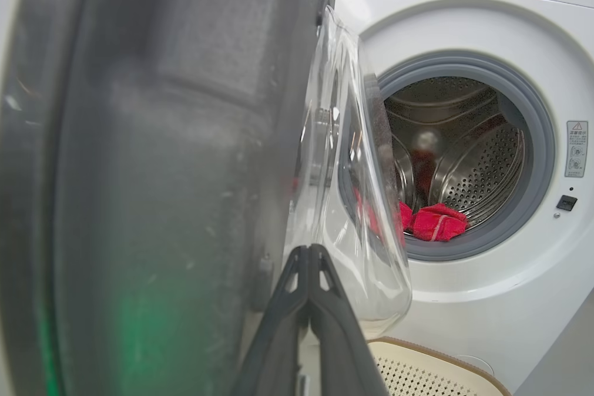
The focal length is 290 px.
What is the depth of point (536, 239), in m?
0.444
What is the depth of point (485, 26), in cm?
36.0
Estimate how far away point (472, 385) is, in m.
0.509
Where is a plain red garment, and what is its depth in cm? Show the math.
Pixel: (438, 221)
Edge pixels: (413, 221), (466, 223)
Apparent size = √((466 - 413)² + (223 - 221)²) = 53 px
Actual size ≈ 9.5 cm
Distance = focal length · actual size / apparent size = 290 · 9.5 / 53 = 52.0 cm
